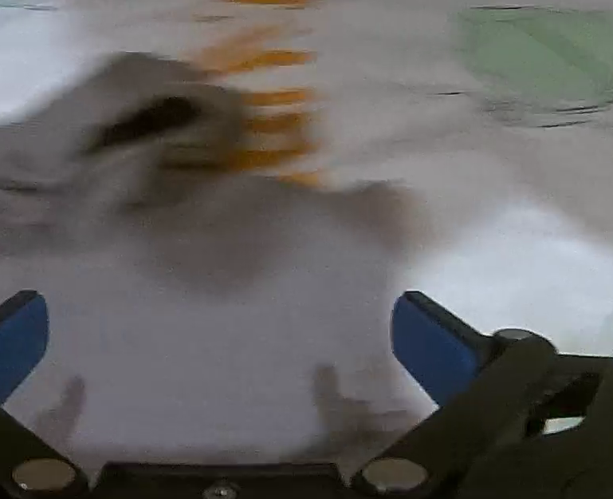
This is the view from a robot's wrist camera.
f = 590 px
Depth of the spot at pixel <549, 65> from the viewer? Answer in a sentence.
In camera coordinates, the spot at pixel <549, 65> has a depth of 35.9 centimeters.
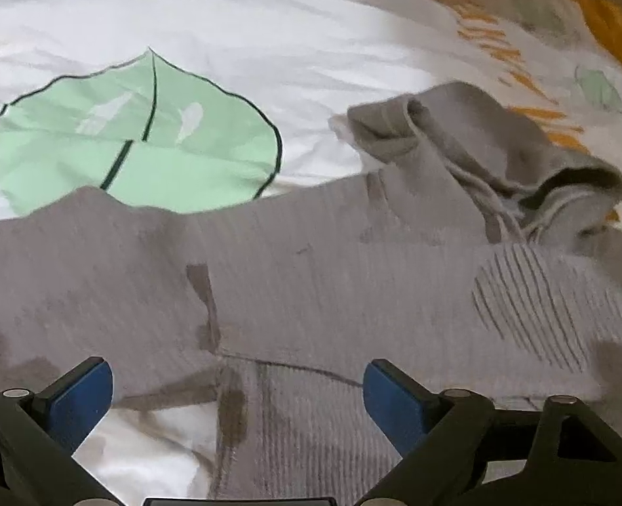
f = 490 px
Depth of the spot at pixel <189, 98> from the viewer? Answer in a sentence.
In camera coordinates, the spot at pixel <189, 98> has a depth of 38.9 centimeters.
